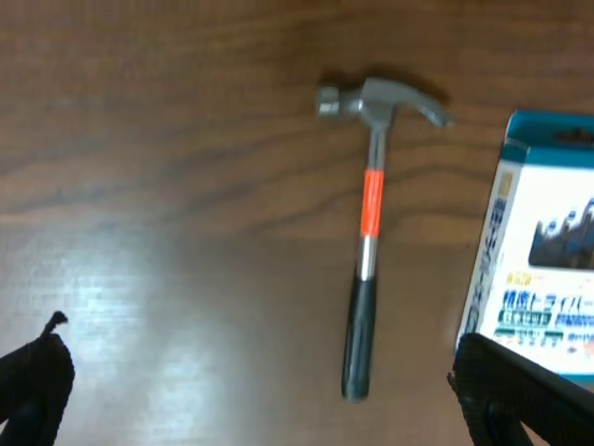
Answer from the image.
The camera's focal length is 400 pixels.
Using depth, how far is the hammer seen at (x=368, y=236) from the box seen at (x=559, y=249) (cm)?
9.8 centimetres
What's the camera depth reading for the hammer seen at (x=368, y=236) (cm)?
21.6 centimetres
Estimate depth: the point at (x=399, y=82). Use cm.
20.7 centimetres
What's the depth of the point at (x=404, y=280) in this frame (cm)?
23.9 centimetres
How much distance separates the camera from the point at (x=553, y=100) (cm)?
21.9 centimetres
how far away is the point at (x=396, y=146) from the camera in this shot
Use cm.
21.6 centimetres
How far is the point at (x=423, y=22) from where the picture was taken (cm)?
20.1 centimetres
How far is the point at (x=396, y=146) away from the point at (x=157, y=307) (cm)?
16.0 centimetres
